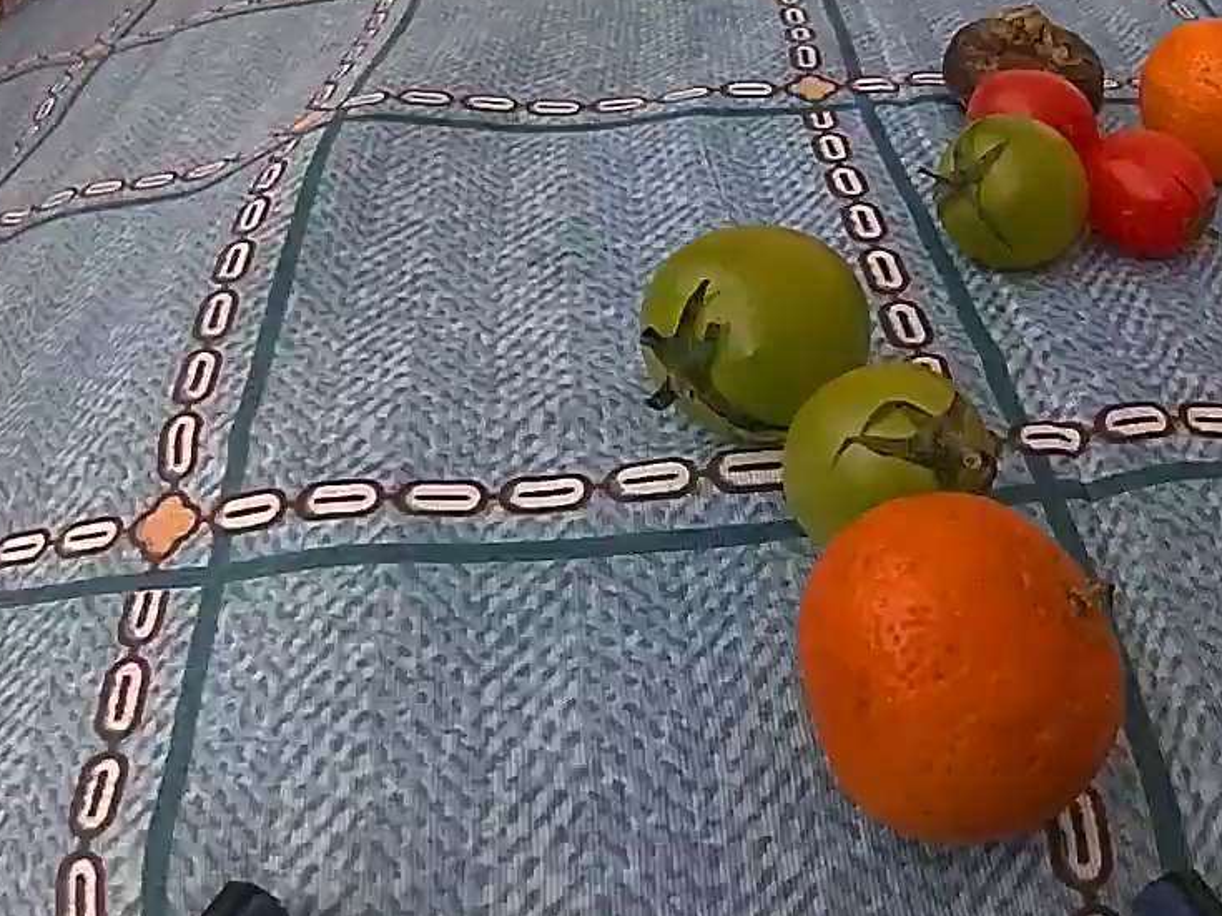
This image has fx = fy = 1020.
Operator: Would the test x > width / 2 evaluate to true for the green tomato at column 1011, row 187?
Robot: yes
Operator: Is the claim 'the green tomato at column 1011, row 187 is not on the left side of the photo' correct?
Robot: yes
